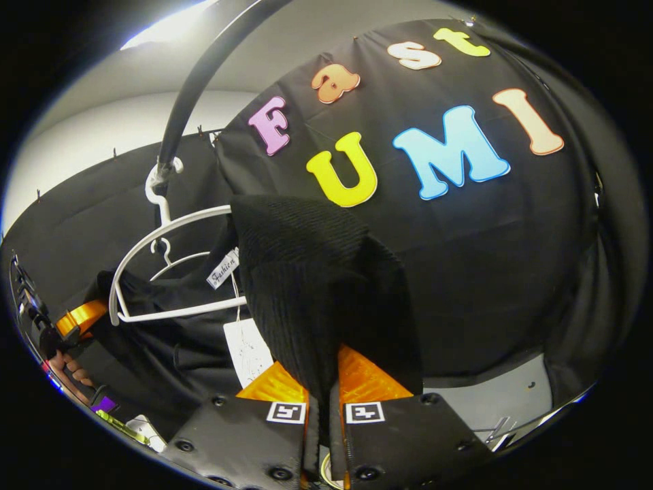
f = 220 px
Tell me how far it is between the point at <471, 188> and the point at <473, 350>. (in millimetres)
866 mm.
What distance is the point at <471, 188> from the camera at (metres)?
0.643 m.
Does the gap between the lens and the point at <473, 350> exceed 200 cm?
No.
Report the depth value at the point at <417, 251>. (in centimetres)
86.4 cm.
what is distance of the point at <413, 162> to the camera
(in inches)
29.6 in.
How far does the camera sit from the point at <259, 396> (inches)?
2.8 in.
